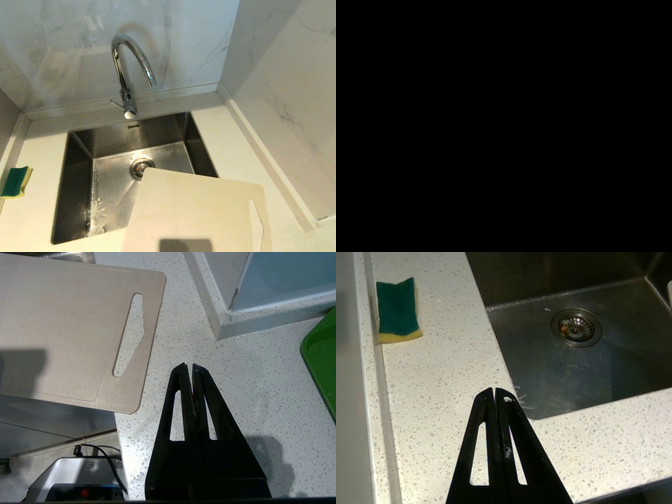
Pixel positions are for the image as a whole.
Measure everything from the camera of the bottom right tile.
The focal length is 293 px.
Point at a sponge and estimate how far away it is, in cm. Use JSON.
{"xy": [397, 311], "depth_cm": 39.9}
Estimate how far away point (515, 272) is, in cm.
63.9
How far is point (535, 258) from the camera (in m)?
0.621
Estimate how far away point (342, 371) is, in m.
0.281
